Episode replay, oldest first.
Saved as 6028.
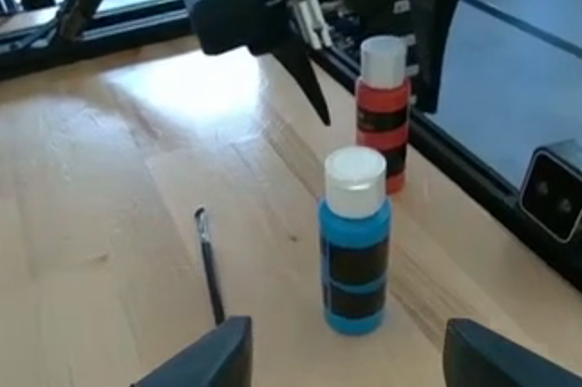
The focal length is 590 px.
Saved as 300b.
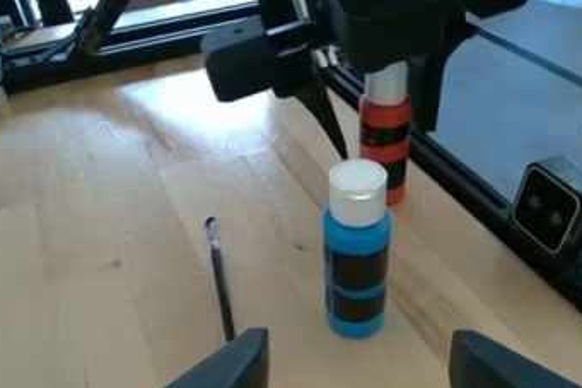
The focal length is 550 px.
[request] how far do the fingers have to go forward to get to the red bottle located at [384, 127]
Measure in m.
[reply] about 0.269 meters
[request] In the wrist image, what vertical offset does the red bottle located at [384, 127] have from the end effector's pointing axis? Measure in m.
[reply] up 0.012 meters
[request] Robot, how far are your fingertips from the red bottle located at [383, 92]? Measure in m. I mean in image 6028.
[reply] about 0.270 meters
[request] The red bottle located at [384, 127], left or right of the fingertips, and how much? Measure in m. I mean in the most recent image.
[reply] right 0.039 meters
